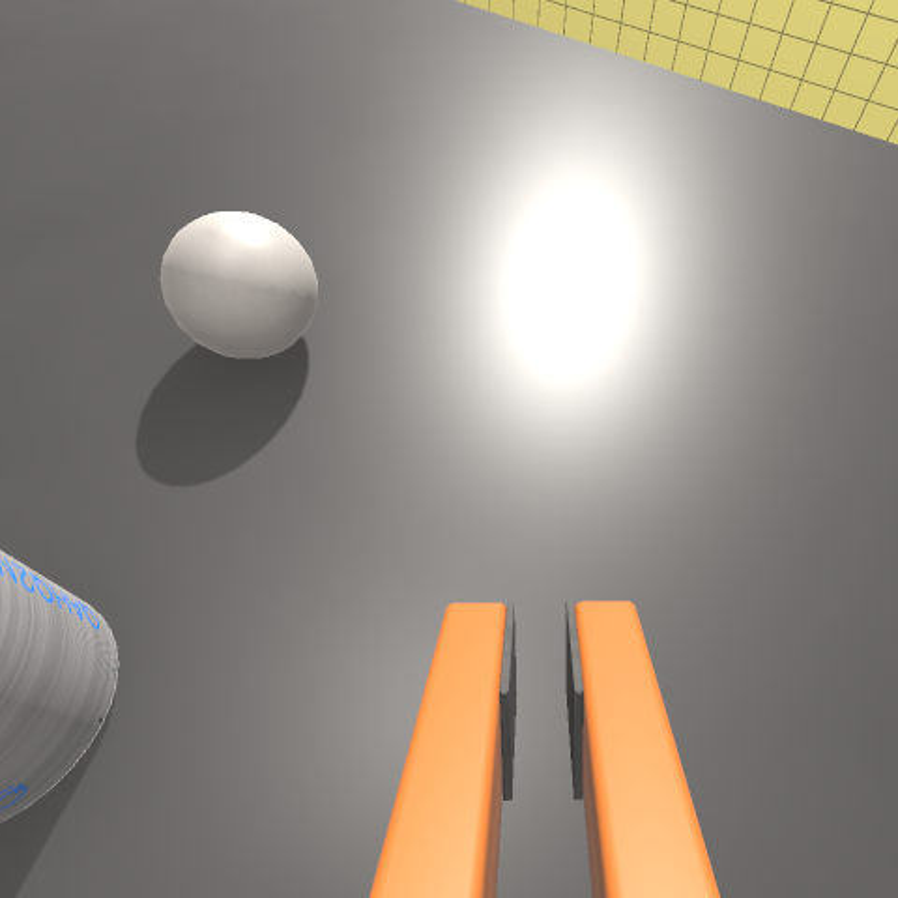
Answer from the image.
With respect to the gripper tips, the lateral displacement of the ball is 10 centimeters left.
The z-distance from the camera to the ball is 22 centimeters.
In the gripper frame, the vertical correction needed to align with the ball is 7 centimeters up.
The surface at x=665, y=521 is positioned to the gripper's right.
